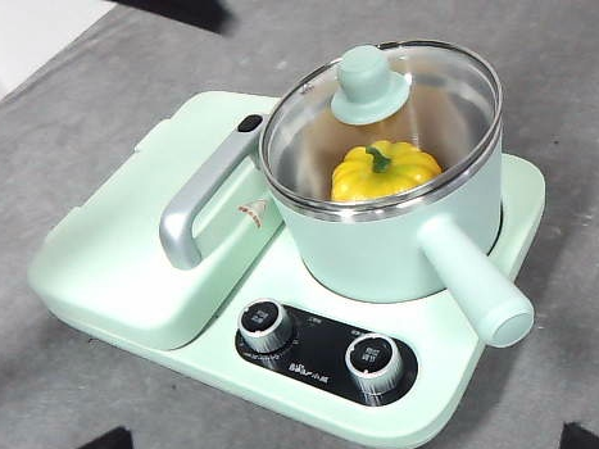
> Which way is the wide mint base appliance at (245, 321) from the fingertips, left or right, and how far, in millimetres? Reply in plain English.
Centering the tool tip on the wide mint base appliance at (245, 321) calls for a sideways translation of 67 mm to the left.
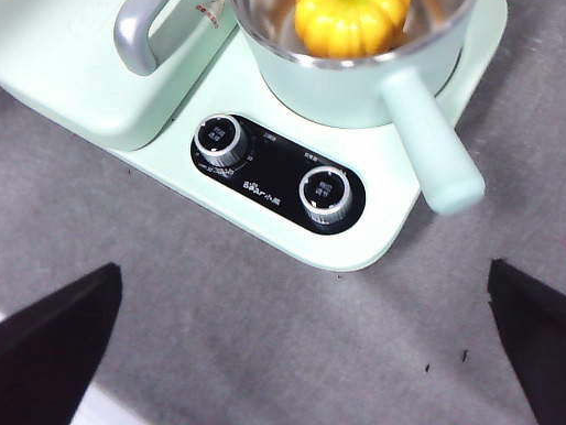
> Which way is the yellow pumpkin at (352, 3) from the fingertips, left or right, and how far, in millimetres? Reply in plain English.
Centering the tool tip on the yellow pumpkin at (352, 3) calls for a sideways translation of 31 mm to the right.
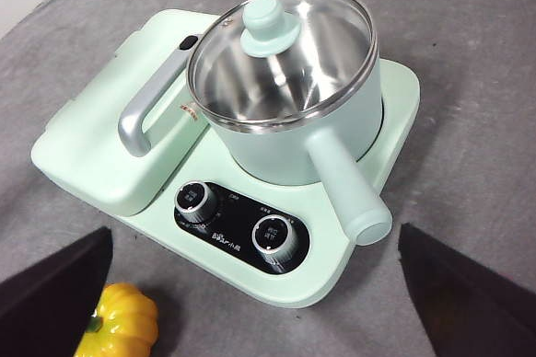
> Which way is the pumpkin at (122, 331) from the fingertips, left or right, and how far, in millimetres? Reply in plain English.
Centering the tool tip on the pumpkin at (122, 331) calls for a sideways translation of 107 mm to the left.
